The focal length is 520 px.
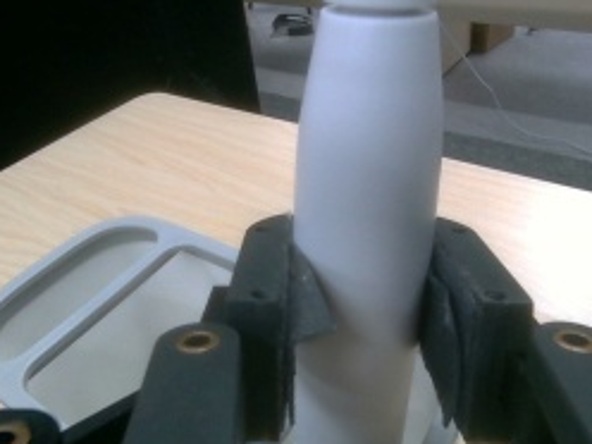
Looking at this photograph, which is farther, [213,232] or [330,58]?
[213,232]

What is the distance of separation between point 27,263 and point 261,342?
355 mm

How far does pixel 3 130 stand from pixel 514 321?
104.0cm

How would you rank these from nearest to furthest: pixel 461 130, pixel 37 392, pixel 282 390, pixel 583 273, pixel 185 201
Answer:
1. pixel 282 390
2. pixel 37 392
3. pixel 583 273
4. pixel 185 201
5. pixel 461 130

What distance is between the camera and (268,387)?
0.074m

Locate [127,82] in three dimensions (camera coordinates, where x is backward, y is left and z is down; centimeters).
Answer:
(-112.5, 36.2, -30.1)

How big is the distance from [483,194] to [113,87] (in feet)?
3.080

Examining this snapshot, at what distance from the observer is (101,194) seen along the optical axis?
0.432 m

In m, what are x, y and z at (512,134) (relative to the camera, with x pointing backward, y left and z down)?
(-1.574, -0.663, -0.267)

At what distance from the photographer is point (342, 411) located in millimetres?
93

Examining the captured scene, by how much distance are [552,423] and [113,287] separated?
14.6cm

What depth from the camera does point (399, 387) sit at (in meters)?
0.095

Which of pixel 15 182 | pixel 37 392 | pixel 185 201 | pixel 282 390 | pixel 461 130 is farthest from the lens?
pixel 461 130

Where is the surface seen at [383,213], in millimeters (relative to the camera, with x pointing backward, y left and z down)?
(-81, -14, -1)

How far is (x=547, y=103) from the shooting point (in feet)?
5.545

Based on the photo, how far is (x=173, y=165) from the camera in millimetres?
452

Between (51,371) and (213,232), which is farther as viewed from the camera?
(213,232)

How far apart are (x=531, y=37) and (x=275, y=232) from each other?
2.376 metres

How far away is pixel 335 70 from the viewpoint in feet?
0.258

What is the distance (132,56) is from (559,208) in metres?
0.996

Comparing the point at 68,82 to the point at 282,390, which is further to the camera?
the point at 68,82

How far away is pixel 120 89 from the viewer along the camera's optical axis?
1.116m

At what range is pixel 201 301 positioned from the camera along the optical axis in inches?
8.16
